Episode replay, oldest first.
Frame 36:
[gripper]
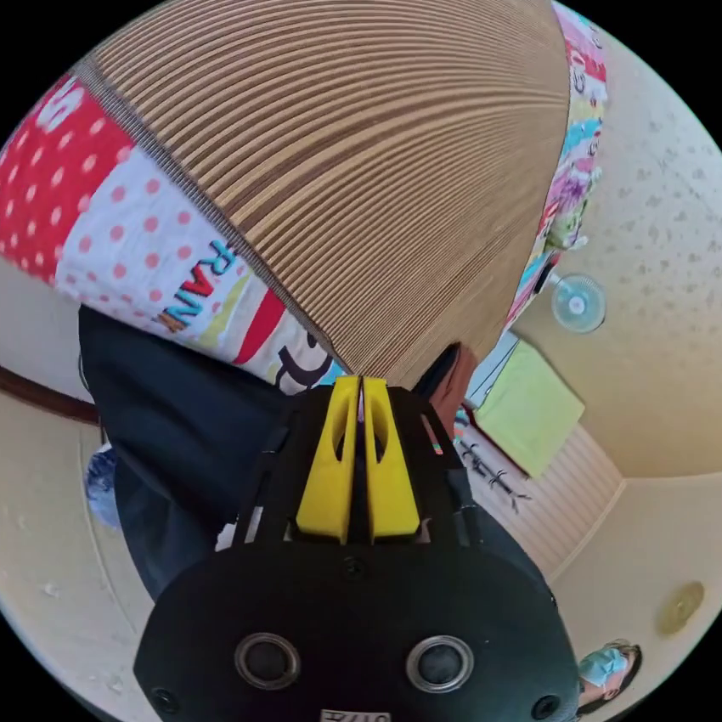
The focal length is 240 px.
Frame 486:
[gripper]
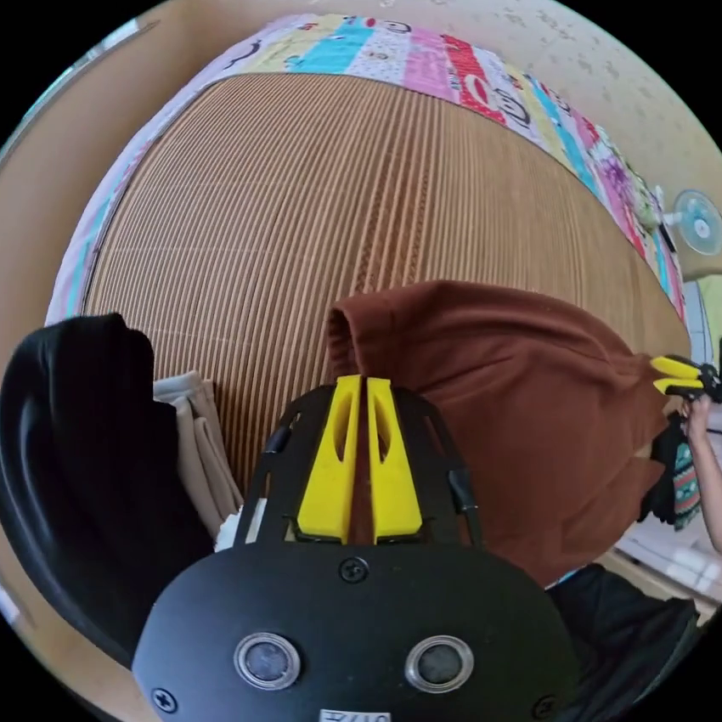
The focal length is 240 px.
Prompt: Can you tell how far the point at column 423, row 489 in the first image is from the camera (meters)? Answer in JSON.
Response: {"estimate_m": 0.067}

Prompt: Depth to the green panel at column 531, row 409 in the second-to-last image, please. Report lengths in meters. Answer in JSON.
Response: {"estimate_m": 1.733}

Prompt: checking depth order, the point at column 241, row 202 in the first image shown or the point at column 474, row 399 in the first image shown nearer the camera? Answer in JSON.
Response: {"estimate": "point at column 241, row 202 in the first image shown"}

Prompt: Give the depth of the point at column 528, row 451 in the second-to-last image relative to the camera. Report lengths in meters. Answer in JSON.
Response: {"estimate_m": 1.682}

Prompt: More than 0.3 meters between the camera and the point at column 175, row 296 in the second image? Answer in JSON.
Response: {"estimate": false}

